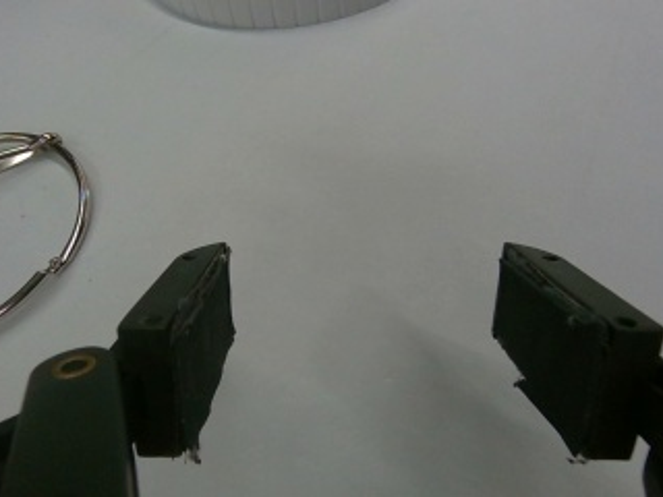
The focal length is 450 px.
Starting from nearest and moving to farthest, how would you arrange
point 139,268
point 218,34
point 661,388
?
point 661,388
point 139,268
point 218,34

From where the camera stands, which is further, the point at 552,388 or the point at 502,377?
the point at 502,377

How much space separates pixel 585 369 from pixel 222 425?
0.299 ft

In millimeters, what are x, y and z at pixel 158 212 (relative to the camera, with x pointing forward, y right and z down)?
(160, -62, -13)

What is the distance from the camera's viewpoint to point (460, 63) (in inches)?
7.52

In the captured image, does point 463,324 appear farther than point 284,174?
No

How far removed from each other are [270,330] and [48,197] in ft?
0.34

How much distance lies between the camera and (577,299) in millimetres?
75

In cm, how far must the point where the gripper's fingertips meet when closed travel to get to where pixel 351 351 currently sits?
2.8

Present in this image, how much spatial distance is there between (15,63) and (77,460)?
23.1 centimetres

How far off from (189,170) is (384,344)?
0.10m

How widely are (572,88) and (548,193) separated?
0.06m

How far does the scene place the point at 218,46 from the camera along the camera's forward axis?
20.7 cm

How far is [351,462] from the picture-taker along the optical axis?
0.12m

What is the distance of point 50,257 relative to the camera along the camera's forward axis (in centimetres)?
15.2

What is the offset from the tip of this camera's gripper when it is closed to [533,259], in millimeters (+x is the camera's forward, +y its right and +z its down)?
(-23, 33, -6)

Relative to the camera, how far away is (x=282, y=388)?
126 mm

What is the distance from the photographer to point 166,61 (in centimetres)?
20.3

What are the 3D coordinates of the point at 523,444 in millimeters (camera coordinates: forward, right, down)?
(116, 49, 51)

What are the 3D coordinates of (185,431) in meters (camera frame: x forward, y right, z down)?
(0.070, -0.023, 0.029)

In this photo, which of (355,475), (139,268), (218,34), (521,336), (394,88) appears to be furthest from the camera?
(218,34)

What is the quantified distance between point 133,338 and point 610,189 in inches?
6.16

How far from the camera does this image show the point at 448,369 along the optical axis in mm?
126

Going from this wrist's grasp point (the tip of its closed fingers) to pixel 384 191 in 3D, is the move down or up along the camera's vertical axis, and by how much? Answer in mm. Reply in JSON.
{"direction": "up", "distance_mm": 29}

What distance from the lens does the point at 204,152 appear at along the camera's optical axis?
0.17 metres

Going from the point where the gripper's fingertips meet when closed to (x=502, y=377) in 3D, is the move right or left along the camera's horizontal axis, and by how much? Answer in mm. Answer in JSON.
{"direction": "right", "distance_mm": 40}

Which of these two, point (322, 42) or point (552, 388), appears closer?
point (552, 388)
